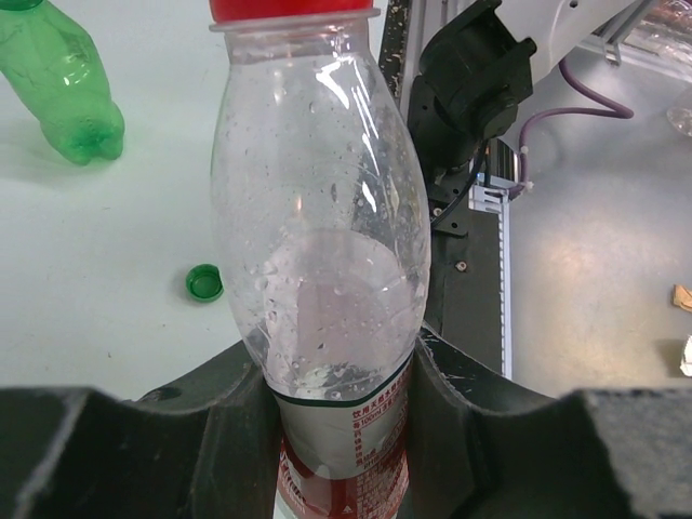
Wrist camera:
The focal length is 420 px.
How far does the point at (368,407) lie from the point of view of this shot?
Looks like 98 mm.

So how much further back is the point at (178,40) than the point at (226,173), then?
By about 360 mm.

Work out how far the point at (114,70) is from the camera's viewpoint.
Depth: 413 mm.

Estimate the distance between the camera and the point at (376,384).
Somewhere near 96 mm.

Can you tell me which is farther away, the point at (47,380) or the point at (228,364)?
The point at (47,380) is further away.

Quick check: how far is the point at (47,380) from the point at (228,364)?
I get 287 mm.

